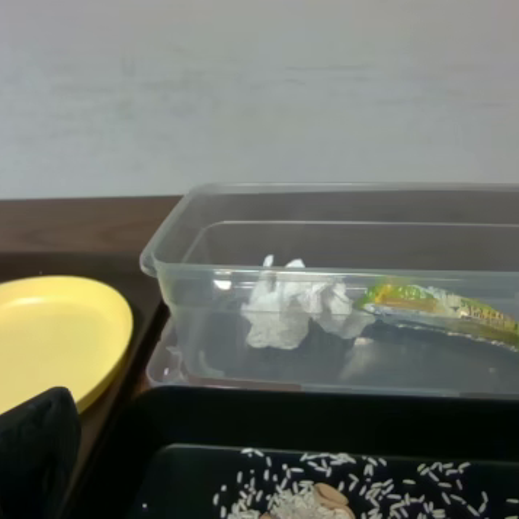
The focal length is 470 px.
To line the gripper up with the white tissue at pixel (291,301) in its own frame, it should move 0.007 meters left and 0.073 meters down.
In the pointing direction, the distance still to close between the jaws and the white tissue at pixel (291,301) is 0.176 meters.
